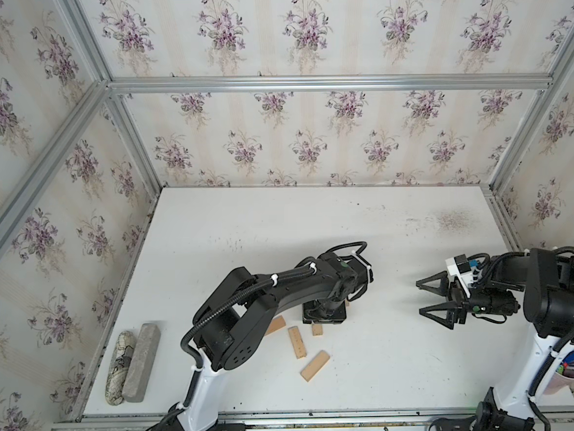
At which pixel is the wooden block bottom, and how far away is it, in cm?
(310, 370), 83.9 cm
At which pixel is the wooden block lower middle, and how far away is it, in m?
(298, 348), 0.865 m
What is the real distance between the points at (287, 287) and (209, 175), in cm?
78.0
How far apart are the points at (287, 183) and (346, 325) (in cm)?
55.8
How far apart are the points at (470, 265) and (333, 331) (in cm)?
36.5
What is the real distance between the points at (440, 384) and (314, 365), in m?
0.30
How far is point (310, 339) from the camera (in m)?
0.90
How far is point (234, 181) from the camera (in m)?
1.25
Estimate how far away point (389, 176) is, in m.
1.25
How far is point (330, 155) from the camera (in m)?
1.19
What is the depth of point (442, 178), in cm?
126.3
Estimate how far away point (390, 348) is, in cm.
88.8
